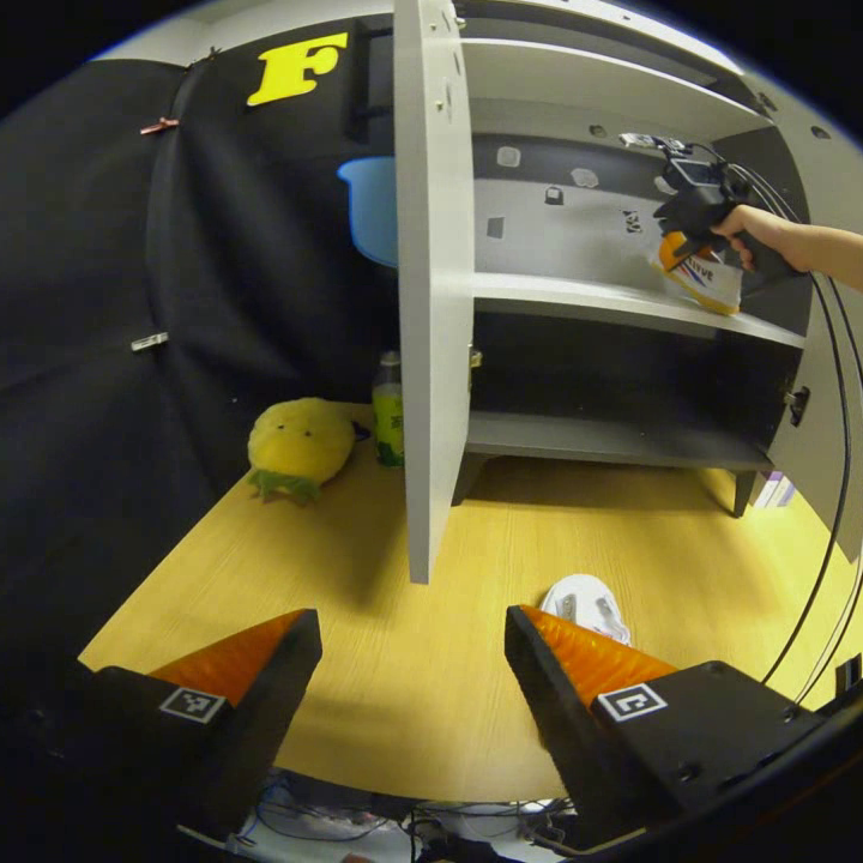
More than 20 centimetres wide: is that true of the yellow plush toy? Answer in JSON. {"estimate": false}
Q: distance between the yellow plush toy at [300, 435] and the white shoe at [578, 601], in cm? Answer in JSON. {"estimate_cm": 43.8}
